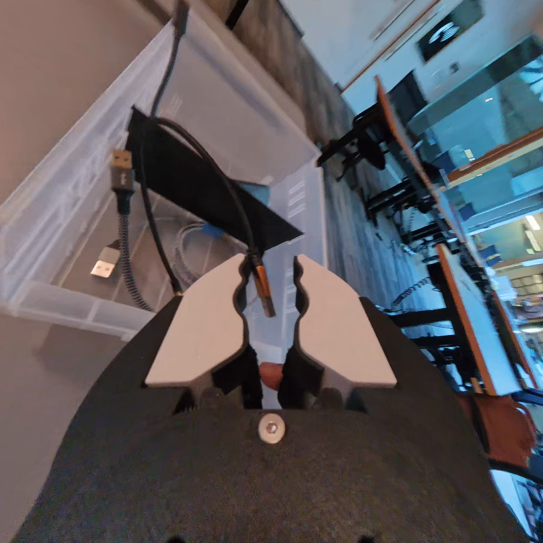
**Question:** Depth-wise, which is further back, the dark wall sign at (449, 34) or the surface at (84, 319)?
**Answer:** The dark wall sign at (449, 34)

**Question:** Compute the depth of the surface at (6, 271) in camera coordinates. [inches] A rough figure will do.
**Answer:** 4 in

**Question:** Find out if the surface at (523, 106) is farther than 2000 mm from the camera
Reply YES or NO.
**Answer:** YES

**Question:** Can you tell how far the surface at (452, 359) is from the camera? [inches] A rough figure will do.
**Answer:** 95 in

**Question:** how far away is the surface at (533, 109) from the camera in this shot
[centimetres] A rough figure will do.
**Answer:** 382 cm

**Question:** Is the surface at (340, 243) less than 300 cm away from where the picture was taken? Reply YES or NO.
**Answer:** YES

